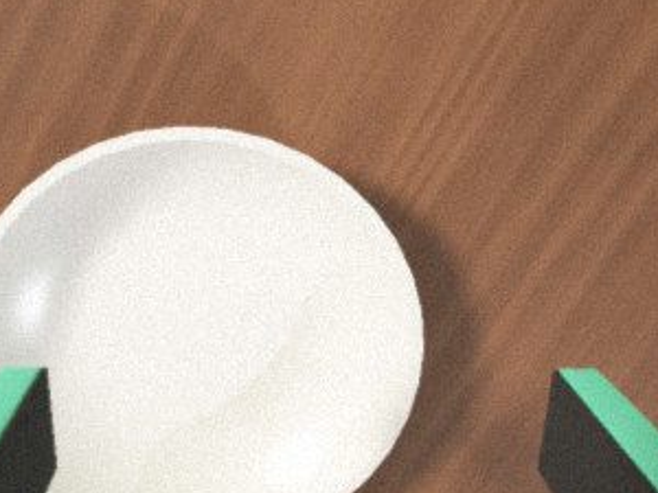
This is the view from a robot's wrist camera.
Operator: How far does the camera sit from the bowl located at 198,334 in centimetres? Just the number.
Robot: 19.0
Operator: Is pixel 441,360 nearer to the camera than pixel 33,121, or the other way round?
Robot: pixel 33,121
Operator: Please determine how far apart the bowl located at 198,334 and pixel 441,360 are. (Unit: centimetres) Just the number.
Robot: 7.4
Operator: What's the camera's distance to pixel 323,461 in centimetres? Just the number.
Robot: 19.5
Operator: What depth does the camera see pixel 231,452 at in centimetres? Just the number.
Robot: 20.0
